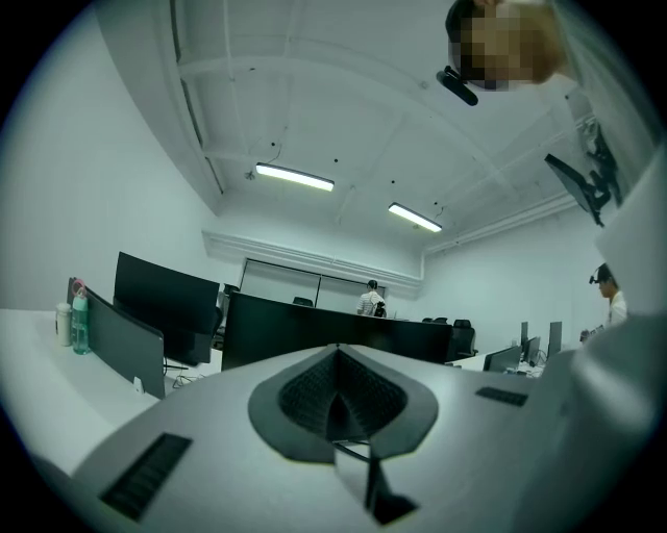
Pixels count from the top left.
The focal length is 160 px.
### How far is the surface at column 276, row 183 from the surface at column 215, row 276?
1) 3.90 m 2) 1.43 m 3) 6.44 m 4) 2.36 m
4

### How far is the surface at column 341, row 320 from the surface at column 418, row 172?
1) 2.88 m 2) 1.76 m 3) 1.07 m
1

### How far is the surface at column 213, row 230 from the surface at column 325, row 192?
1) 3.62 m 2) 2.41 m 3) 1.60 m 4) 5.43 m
2

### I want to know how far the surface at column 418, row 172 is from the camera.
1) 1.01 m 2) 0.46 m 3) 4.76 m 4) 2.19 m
4

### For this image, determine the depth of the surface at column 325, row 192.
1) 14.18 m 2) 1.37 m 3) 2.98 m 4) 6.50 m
3

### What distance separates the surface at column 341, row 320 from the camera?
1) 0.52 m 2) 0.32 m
2

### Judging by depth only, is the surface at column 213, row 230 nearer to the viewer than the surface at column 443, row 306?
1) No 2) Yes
2

